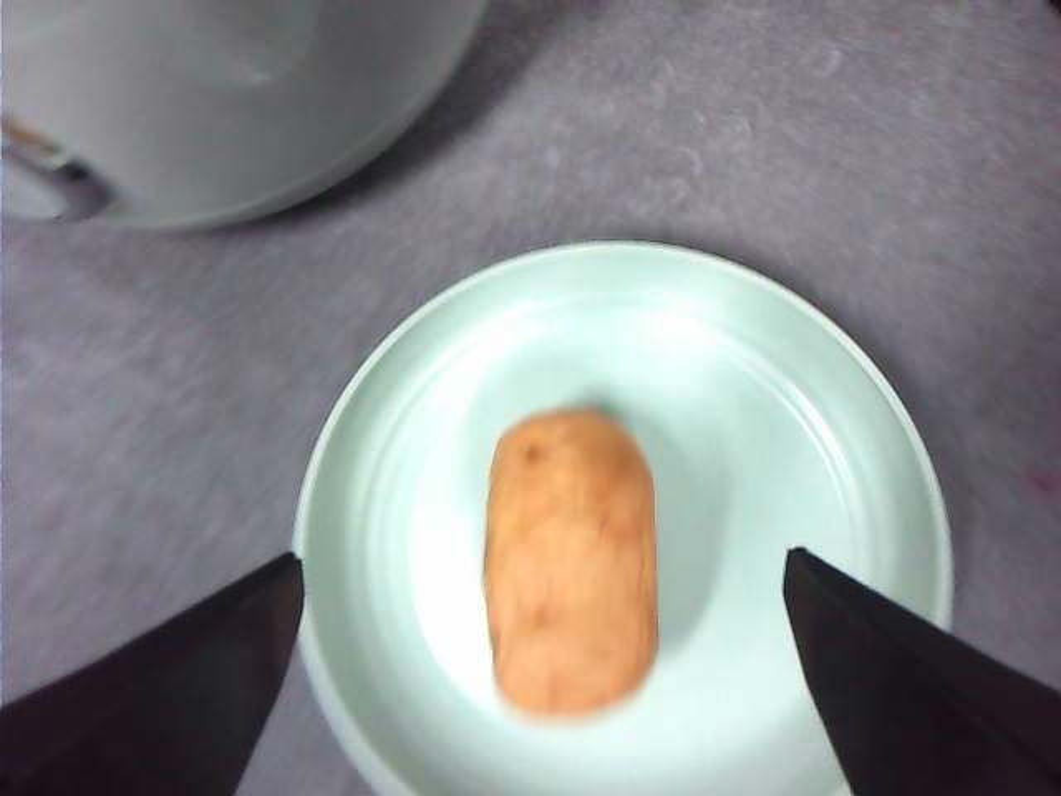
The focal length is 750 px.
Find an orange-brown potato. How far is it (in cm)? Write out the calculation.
Pixel: (569, 514)
Endpoints: (567, 411), (573, 712)
Size in the image = √((573 − 567)² + (712 − 411)²) = 301 px
Real size ≈ 8.4 cm
Depth = focal length × real size ÷ size in the image = 750 × 8.4 ÷ 301 = 20.9 cm
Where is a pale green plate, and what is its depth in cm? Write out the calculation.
Pixel: (780, 443)
Endpoints: (297, 519), (944, 519)
Size in the image = 944 − 297 = 647 px
Real size ≈ 20.0 cm
Depth = focal length × real size ÷ size in the image = 750 × 20.0 ÷ 647 = 23.2 cm
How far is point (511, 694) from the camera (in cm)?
21.0
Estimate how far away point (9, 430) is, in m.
0.29
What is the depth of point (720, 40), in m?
0.28
